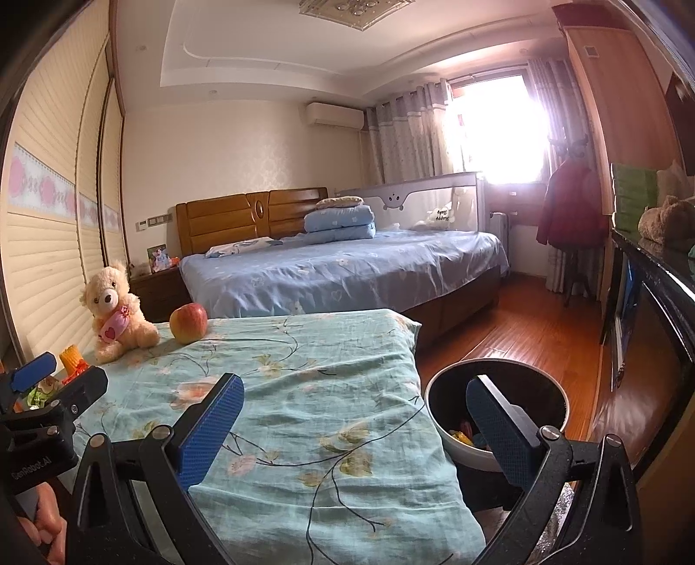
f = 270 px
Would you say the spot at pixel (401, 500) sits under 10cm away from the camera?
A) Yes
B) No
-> B
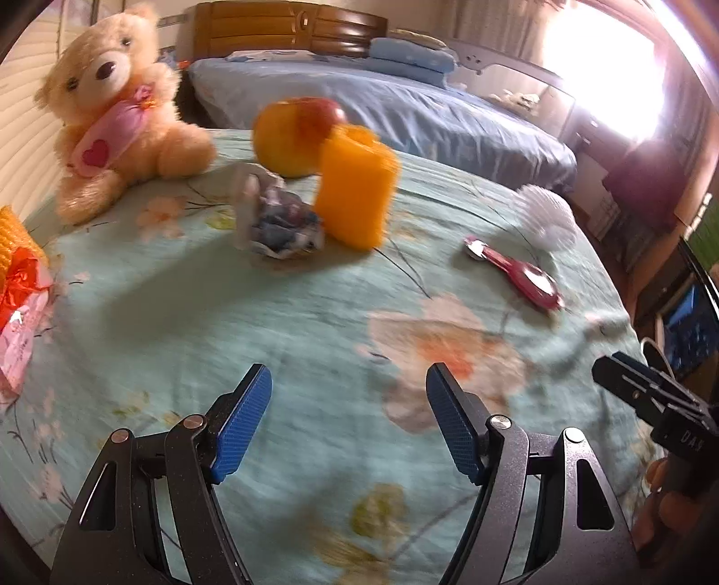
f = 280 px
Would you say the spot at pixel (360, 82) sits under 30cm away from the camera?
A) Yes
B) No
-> B
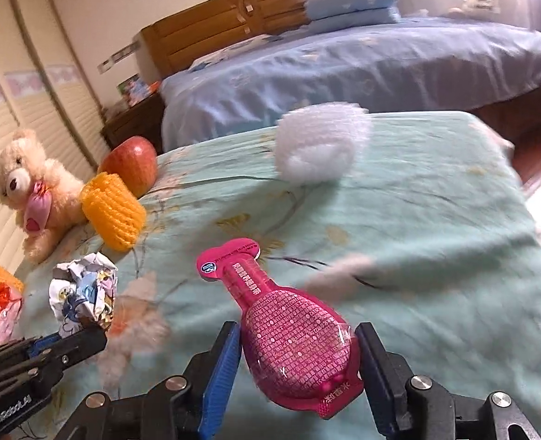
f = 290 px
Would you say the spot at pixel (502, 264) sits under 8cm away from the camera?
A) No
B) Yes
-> A
